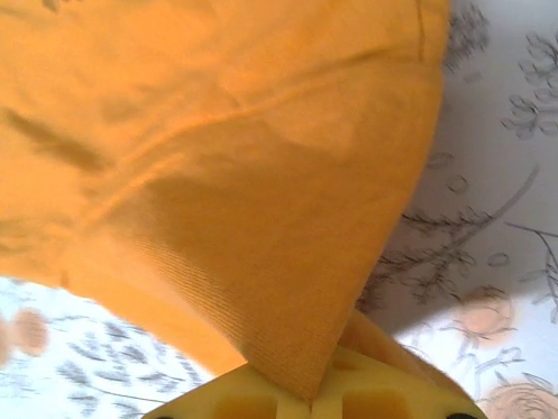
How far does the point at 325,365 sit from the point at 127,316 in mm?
165

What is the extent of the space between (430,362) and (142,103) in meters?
0.171

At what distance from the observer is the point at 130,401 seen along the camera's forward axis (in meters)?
0.236

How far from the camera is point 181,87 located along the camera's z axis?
0.202m

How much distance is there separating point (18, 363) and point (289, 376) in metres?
0.263

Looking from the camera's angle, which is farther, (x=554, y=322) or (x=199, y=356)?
(x=199, y=356)

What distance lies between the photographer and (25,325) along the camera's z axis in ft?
0.881

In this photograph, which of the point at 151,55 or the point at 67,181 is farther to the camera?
the point at 67,181

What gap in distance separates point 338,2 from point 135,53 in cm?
10.3

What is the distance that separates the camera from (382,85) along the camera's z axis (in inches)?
6.15

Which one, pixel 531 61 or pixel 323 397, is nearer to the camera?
pixel 323 397

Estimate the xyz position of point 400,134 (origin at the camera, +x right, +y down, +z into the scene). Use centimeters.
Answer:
(4.3, -2.7, 15.2)

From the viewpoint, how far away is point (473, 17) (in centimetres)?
14.7

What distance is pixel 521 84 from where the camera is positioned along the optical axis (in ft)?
0.469

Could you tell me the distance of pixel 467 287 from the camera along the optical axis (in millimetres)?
157

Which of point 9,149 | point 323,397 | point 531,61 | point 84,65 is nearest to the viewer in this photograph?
point 323,397

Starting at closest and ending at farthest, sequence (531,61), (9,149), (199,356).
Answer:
(531,61) → (199,356) → (9,149)

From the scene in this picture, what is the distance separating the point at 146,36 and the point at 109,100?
0.122 ft

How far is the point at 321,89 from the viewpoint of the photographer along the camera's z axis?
168 millimetres

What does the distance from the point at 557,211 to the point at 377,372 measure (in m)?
0.105

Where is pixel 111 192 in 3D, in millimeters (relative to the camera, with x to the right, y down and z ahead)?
(-81, -8, 218)

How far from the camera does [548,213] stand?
14.3 centimetres

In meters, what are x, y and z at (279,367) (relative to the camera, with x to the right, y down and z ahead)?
(0.000, 0.029, 0.082)
